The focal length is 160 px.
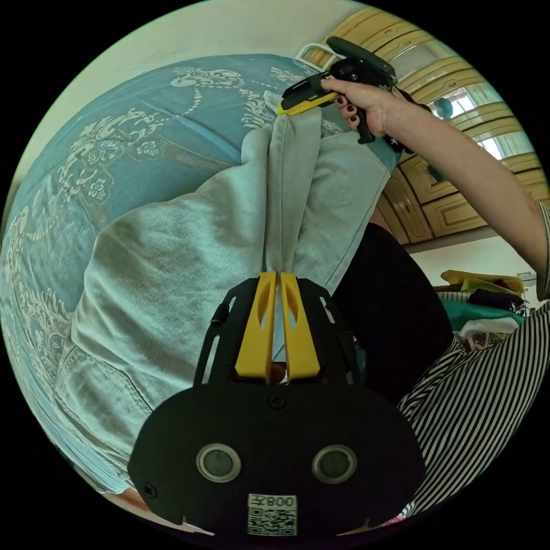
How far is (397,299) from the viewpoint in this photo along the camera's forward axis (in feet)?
0.998

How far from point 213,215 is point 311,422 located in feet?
0.797

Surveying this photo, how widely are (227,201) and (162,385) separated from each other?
0.960 feet

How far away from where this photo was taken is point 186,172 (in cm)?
24.1

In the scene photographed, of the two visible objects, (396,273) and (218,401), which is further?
(396,273)

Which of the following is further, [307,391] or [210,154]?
[210,154]

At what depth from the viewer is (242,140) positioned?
0.286 m

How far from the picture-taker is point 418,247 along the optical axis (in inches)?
56.70

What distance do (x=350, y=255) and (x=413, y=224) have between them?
5.763 ft

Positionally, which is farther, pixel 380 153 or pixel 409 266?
pixel 380 153

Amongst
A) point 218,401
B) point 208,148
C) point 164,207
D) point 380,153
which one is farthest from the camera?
point 380,153

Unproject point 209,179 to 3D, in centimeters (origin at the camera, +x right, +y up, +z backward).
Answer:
(-12.0, 18.0, -23.8)

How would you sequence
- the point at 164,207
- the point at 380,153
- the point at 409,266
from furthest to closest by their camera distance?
the point at 380,153 > the point at 409,266 > the point at 164,207

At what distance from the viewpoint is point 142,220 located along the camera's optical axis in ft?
0.587

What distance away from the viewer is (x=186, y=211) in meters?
0.195

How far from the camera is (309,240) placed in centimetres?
30.5

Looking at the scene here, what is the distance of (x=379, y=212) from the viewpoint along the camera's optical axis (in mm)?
1504

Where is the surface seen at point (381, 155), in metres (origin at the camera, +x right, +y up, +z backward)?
(0.496, 0.602, -0.532)

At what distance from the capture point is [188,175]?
0.243m

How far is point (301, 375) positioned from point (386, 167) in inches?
35.01

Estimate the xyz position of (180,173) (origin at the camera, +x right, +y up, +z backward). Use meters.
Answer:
(-0.188, 0.208, -0.237)

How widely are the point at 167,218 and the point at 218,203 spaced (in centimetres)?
8.0

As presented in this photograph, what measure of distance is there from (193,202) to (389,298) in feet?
1.391
